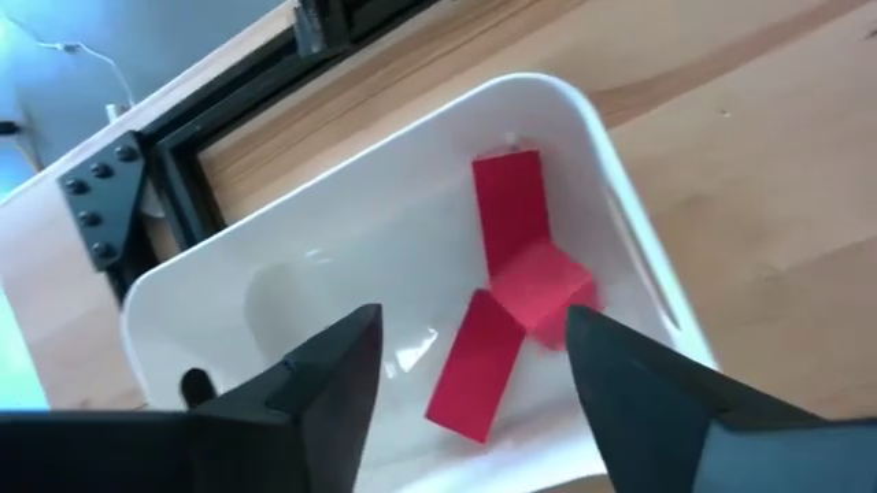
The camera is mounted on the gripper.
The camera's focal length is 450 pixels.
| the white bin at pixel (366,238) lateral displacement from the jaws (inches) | left by 2.0 |
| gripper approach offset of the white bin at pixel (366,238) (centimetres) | 12.6 |
